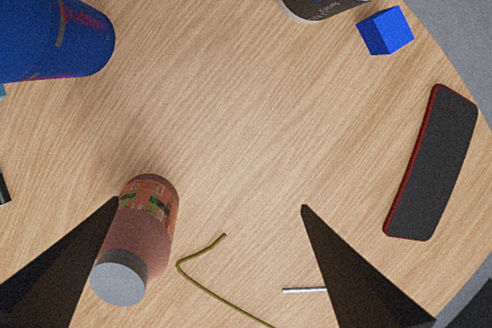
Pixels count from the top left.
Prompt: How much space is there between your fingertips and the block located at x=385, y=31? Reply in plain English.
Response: Close to 0.174 m.

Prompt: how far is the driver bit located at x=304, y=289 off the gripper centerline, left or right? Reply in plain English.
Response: It's 0.089 m right.

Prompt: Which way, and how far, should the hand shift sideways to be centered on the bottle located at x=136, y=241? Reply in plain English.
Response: Something like 0.040 m left.

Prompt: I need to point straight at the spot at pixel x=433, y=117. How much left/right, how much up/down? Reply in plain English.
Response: The offset is 0.201 m right and 0.035 m up.

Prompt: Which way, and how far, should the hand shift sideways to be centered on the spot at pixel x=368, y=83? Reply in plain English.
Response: 0.129 m right, roughly.

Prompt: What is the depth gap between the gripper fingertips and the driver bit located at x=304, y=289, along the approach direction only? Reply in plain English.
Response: Close to 0.075 m.

